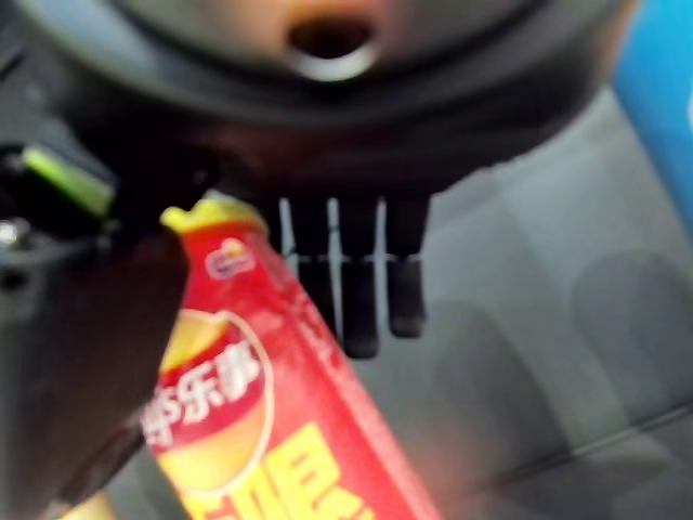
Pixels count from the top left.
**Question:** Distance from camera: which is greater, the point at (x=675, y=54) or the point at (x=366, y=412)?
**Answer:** point at (x=675, y=54)

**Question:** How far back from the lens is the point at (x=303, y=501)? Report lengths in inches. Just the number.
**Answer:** 2.9

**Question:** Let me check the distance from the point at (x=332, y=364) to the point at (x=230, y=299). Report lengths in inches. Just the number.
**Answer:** 1.2

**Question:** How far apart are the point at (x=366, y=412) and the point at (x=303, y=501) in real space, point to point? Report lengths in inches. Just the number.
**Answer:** 0.9

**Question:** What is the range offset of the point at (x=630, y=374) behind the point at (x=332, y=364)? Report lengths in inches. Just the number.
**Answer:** 4.3

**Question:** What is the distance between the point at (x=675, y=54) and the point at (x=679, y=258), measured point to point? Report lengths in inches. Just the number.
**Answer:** 4.5

